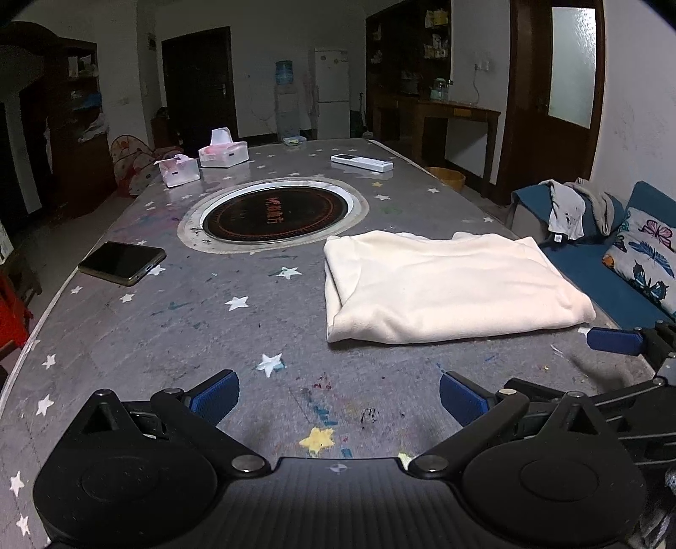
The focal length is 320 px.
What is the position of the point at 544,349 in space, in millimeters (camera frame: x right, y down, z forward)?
(190, 48, 244)

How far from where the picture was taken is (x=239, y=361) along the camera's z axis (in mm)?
243

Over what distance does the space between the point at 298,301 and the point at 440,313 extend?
134 millimetres

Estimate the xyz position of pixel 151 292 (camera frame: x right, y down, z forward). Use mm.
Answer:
(-221, -5, 321)

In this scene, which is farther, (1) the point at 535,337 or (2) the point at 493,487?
(1) the point at 535,337

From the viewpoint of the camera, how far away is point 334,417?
20.4 cm

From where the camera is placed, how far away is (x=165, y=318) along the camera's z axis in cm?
28.5

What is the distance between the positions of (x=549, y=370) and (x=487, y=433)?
0.217 meters

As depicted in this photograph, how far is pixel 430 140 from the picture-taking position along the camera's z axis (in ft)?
9.315

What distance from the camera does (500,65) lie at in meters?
1.703

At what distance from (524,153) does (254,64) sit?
3900 mm

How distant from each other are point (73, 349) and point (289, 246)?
292 mm

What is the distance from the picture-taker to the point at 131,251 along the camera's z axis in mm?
384

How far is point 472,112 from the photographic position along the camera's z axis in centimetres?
191.4

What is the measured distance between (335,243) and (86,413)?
0.285 metres

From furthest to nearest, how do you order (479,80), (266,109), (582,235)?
(266,109), (479,80), (582,235)

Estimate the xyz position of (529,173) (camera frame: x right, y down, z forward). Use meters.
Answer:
(1.514, -0.982, 2.034)

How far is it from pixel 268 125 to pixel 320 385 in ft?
16.054

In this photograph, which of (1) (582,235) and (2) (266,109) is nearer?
(1) (582,235)

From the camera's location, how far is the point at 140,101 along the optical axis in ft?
9.105

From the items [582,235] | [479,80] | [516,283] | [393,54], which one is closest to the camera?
[516,283]

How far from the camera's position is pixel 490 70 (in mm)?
1834

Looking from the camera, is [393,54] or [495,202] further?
[393,54]
